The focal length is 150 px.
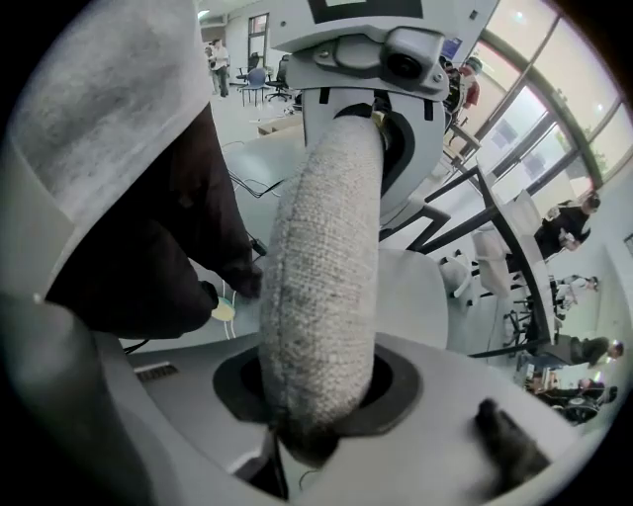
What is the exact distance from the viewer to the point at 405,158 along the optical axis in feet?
0.349

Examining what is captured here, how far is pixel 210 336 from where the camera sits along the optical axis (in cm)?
64.5

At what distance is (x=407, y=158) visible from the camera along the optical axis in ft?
0.346

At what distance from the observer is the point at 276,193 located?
1.045m

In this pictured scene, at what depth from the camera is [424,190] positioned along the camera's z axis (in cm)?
176.0
